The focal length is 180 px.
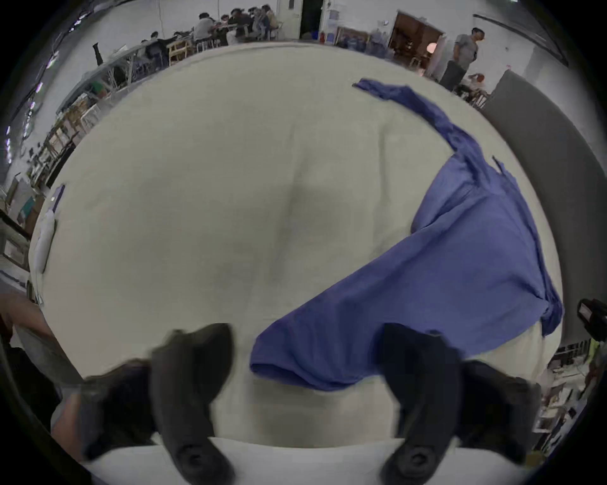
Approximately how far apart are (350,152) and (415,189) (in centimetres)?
8.6

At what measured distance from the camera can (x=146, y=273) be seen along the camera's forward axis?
118 millimetres

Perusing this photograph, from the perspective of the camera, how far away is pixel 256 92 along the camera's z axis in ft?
0.778

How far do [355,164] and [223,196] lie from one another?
13.8cm

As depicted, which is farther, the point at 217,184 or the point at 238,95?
the point at 238,95

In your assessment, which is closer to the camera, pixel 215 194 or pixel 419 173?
pixel 215 194

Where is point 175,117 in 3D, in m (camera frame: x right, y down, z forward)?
(-0.219, -0.214, 0.205)

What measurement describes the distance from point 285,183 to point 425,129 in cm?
30.1

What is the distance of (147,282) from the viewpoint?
116 millimetres

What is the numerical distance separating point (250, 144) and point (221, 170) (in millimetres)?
46

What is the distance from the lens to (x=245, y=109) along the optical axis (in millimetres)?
210

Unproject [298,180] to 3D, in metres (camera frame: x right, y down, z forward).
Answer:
(-0.005, -0.059, 0.162)

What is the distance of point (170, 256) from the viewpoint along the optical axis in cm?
12.6

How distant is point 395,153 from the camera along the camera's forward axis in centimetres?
19.4

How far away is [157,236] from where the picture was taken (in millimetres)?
131

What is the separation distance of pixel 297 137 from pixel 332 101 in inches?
5.31

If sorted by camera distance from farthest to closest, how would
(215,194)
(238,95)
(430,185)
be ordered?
(238,95)
(430,185)
(215,194)

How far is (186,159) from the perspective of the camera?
166 mm

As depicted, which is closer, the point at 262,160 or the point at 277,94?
the point at 262,160

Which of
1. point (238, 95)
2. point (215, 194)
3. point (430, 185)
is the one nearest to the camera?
point (215, 194)

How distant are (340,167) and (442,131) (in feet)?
1.002

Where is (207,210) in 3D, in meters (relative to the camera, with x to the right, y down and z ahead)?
(-0.085, -0.029, 0.143)

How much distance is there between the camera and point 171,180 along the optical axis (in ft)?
0.505
